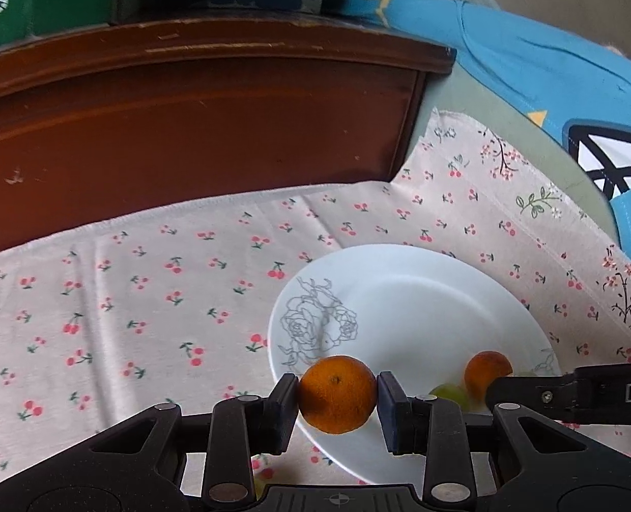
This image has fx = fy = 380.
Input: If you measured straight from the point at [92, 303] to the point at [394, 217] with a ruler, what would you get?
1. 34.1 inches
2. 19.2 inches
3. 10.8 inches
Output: 3
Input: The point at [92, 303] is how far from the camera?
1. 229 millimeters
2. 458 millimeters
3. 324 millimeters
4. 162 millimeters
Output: 1
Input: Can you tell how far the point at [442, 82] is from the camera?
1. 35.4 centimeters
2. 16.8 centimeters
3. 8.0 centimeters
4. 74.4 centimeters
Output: 1
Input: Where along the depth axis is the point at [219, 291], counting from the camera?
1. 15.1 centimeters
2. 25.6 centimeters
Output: 2
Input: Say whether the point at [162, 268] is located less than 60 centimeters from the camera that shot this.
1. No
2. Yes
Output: 2
